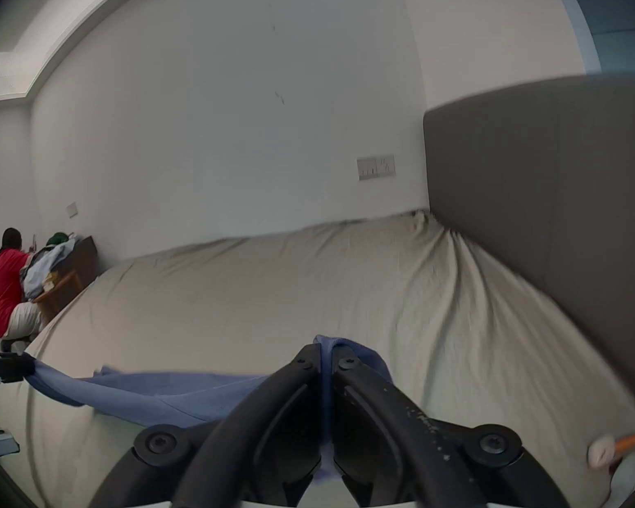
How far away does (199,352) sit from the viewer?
0.457 meters

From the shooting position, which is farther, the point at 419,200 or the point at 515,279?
the point at 419,200

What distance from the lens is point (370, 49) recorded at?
2.535ft

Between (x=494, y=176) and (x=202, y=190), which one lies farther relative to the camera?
(x=202, y=190)

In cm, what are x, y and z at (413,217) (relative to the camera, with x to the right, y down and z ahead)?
(45.4, -17.3, 103.7)

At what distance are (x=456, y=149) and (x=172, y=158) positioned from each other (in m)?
1.302

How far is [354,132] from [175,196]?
98.0cm

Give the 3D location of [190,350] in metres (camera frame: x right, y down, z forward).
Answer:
(-0.300, 0.227, 0.468)

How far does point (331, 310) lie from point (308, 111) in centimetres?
86.4

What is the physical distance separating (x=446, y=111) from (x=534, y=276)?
624 mm

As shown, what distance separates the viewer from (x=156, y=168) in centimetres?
102.5

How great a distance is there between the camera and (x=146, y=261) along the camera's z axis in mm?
1120

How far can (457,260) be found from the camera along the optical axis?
60.7 centimetres

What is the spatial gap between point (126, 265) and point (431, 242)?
1.642 meters

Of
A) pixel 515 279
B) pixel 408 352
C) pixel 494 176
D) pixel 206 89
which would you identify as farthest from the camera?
pixel 206 89

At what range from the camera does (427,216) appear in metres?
0.990

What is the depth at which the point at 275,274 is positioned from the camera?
29.53 inches

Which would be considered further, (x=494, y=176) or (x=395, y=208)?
(x=395, y=208)

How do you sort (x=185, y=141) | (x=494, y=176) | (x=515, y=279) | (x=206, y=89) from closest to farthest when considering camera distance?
(x=515, y=279) < (x=494, y=176) < (x=206, y=89) < (x=185, y=141)

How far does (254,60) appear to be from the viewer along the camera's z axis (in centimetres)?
81.2

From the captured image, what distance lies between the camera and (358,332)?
0.453 metres

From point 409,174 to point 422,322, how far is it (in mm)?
816

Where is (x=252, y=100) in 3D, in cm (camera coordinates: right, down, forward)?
(-31.0, -70.2, 89.7)
